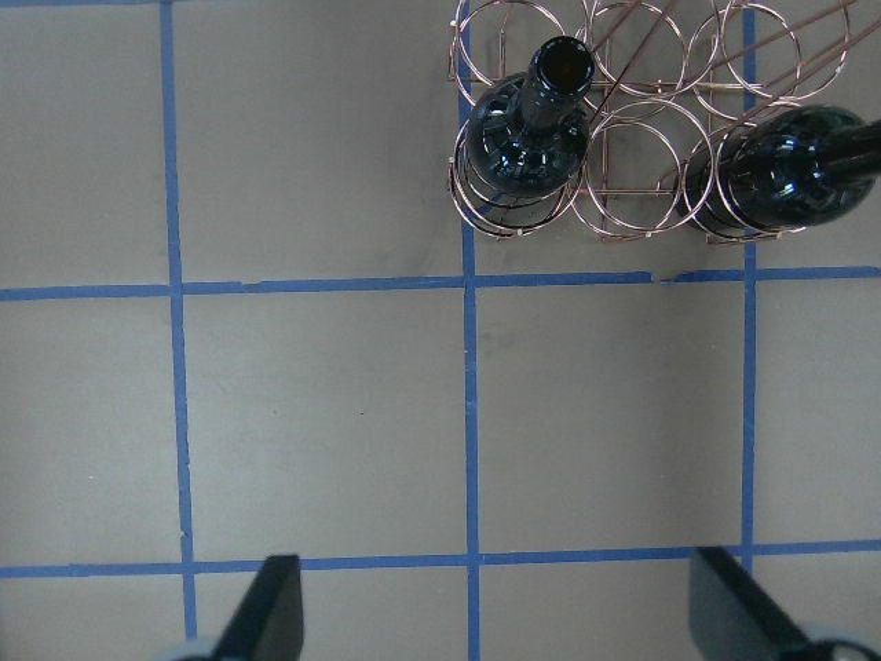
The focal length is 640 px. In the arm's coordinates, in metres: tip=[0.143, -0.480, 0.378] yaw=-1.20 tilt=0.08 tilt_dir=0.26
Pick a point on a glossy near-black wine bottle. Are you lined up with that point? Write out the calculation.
Glossy near-black wine bottle: at (527, 124)
Going straight down, the gripper lands at: (456, 395)
Offset right in the image ≈ 0.036 m
Offset up in the image ≈ 0.163 m
Image right, in the arm's axes = (cos(yaw), sin(yaw)) = (cos(-1.20), sin(-1.20)) = (0.362, -0.932)
Image up, in the arm's axes = (-sin(yaw), cos(yaw)) = (0.932, 0.362)
Move = offset right · image right + offset up · image up = 0.036 · (0.362, -0.932) + 0.163 · (0.932, 0.362) = (0.165, 0.025) m
Target = tip + move = (0.143, -0.480) + (0.165, 0.025) = (0.308, -0.455) m
Distance to move = √(0.165² + 0.025²) = 0.167 m
Lined up (within 0.02 m)? 0.167 ≥ 0.02, so no
